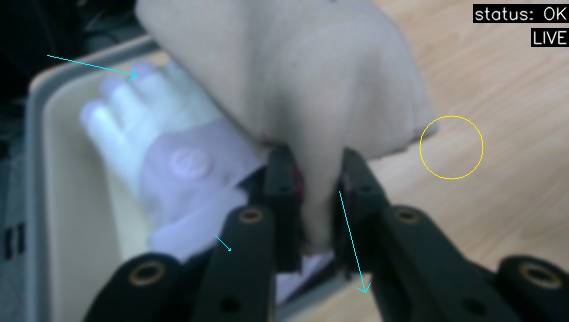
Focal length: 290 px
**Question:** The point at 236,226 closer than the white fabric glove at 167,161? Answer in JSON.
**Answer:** {"result": true}

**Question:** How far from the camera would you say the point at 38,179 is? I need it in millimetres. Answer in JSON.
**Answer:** {"result_mm": 200}

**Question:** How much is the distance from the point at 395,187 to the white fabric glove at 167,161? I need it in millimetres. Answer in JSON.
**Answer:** {"result_mm": 195}

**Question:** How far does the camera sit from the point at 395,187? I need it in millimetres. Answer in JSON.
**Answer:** {"result_mm": 265}

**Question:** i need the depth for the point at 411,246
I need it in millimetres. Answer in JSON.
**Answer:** {"result_mm": 61}

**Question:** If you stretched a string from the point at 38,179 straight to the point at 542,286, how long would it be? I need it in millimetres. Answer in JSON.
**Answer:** {"result_mm": 263}

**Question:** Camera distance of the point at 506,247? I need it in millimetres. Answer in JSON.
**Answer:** {"result_mm": 228}

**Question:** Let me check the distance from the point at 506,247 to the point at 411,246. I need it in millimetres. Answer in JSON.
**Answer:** {"result_mm": 229}

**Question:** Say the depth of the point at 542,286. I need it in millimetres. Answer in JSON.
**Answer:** {"result_mm": 52}

